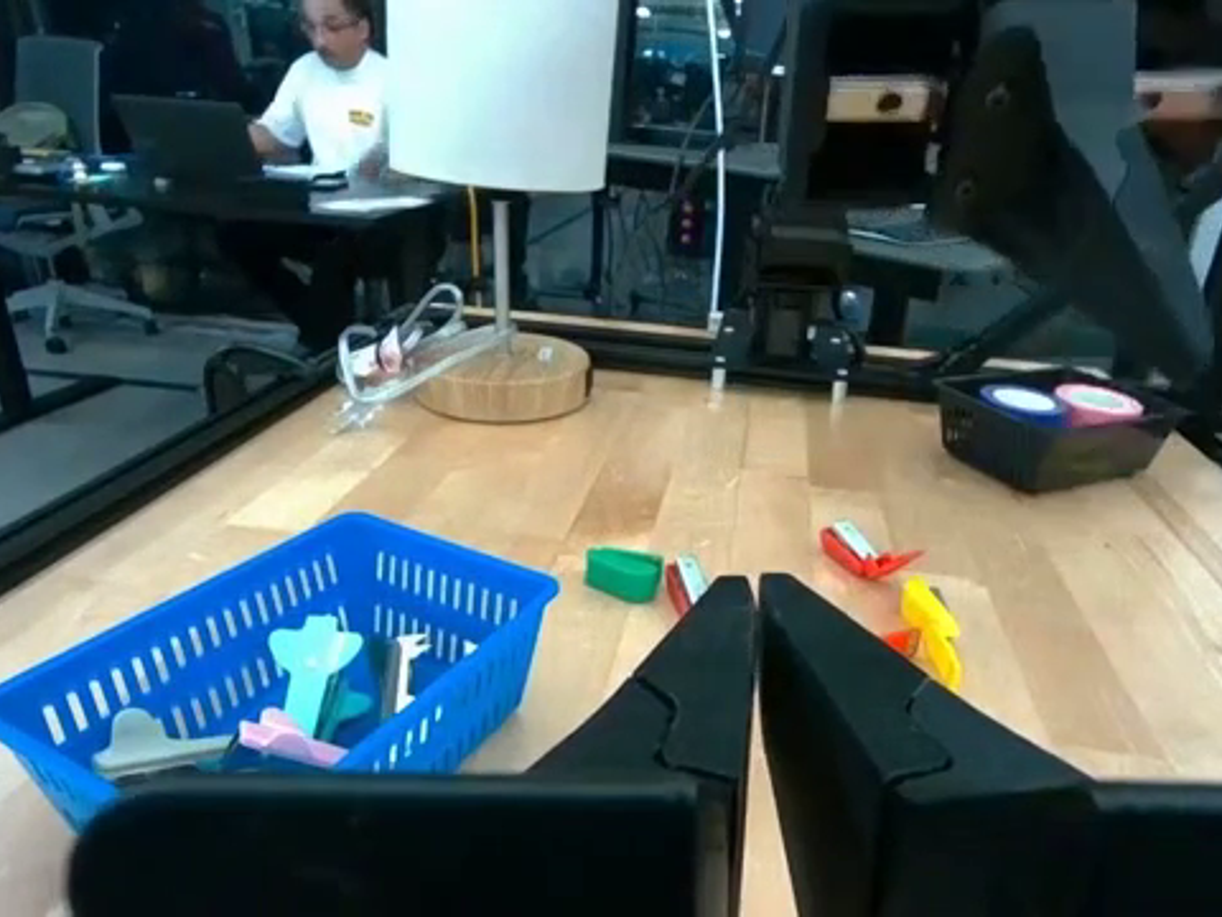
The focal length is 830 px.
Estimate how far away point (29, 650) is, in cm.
34.9
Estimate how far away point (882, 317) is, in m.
1.308
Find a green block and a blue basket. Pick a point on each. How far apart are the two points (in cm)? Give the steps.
Green block: at (622, 571), depth ≈ 42.0 cm
Blue basket: at (182, 663), depth ≈ 29.3 cm
Difference across the image ≈ 15.2 cm
Depth difference = 42.0 - 29.3 = 12.7 cm
Straight-line distance = √(difference across the image² + depth difference²) = √(15.2² + 12.7²) = 19.8 cm
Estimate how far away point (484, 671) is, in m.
0.292
